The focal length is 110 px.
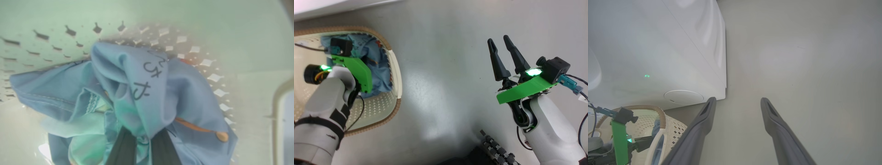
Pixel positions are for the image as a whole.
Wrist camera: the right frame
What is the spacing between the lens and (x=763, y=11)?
0.580 meters

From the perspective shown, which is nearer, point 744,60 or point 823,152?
point 823,152

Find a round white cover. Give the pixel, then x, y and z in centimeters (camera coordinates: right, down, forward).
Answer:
(683, 97), at (-14.9, 1.8, 32.7)

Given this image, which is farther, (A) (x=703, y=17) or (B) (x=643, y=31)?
(A) (x=703, y=17)

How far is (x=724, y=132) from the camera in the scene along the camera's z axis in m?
0.342

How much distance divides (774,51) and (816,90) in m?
0.206

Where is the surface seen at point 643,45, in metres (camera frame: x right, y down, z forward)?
(-0.142, -0.071, 0.170)

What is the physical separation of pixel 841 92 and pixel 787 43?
0.822 ft

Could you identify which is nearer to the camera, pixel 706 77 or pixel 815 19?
pixel 706 77

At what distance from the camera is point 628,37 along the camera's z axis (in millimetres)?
156

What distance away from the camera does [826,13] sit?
0.443 m

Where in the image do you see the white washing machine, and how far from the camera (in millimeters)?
(657, 57), 193 millimeters

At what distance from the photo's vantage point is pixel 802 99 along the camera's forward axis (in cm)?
31.7

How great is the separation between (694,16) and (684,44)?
4.16 inches

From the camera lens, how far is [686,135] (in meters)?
0.068

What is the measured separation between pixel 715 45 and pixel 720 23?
0.192 metres

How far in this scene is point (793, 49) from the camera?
16.08 inches

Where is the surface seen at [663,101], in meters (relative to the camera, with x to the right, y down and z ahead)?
(-0.219, 0.031, 0.342)

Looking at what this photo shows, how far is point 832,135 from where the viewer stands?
0.256 metres
